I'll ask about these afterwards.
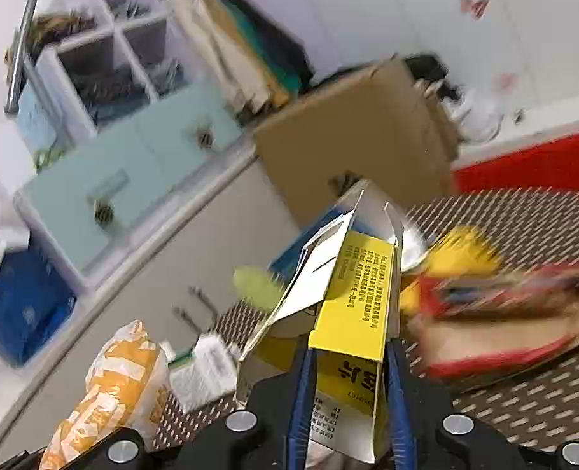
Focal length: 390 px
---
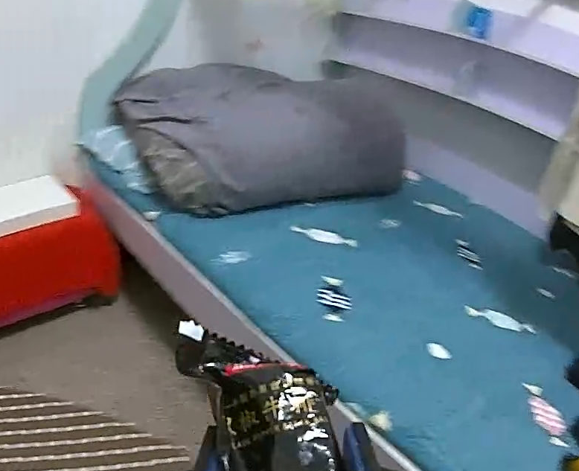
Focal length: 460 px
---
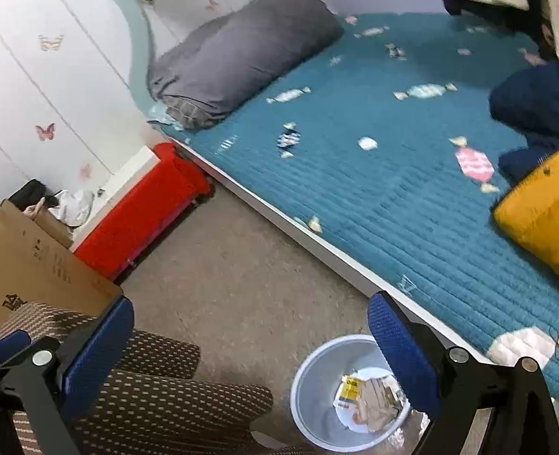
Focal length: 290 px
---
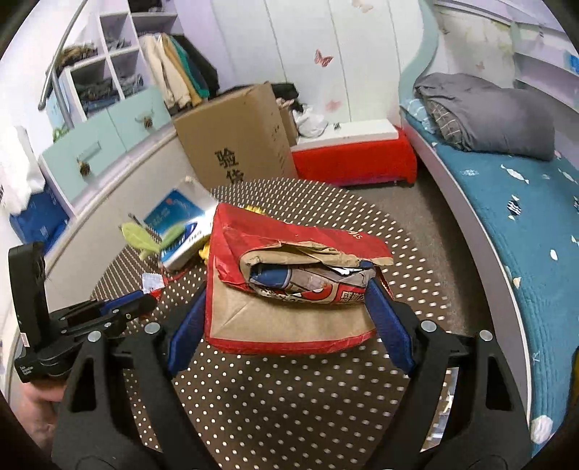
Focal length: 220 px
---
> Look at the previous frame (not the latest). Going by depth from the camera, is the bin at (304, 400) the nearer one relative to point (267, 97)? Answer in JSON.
{"value": true}
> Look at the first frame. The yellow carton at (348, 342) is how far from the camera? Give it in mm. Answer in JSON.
{"value_mm": 112}
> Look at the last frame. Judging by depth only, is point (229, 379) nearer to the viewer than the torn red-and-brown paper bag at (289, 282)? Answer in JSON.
{"value": false}
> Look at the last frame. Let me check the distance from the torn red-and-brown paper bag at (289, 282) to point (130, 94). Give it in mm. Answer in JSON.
{"value_mm": 1240}
